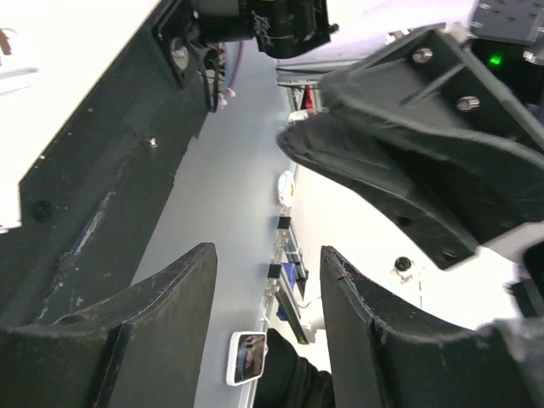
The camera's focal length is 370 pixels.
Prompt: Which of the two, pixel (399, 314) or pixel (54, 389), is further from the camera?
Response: Pixel (399, 314)

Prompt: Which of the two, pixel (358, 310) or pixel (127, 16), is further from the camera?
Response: Pixel (127, 16)

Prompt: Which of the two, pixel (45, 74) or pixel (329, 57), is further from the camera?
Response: Pixel (329, 57)

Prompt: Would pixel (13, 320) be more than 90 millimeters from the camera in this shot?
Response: Yes

